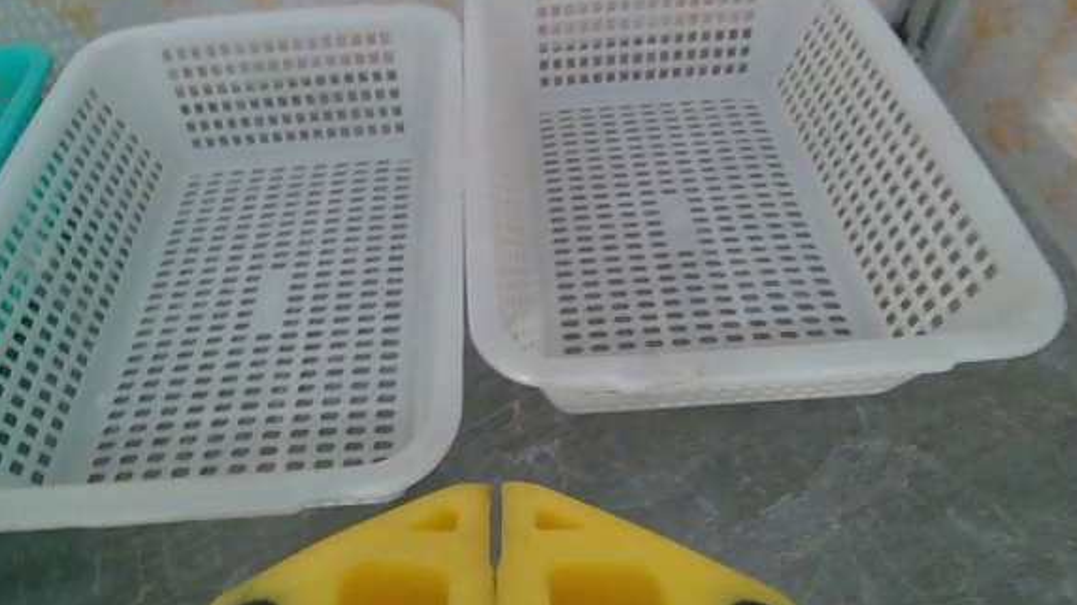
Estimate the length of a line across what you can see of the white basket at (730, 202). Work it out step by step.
True span ≈ 26.5 cm
Edges: (467, 192), (977, 158)
Apparent span = √((977 - 467)² + (192 - 158)²) = 511 px
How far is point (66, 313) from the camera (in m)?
0.428
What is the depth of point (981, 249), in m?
0.360
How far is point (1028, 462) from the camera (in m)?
0.380
